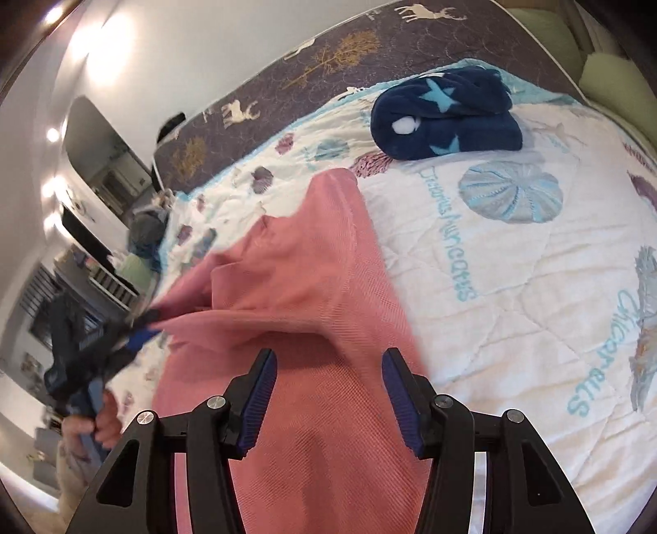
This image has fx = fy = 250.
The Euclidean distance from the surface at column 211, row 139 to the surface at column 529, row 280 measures 136.7 cm.
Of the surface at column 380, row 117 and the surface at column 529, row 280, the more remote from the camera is the surface at column 380, row 117.
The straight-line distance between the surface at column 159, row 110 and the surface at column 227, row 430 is 184.7 cm.
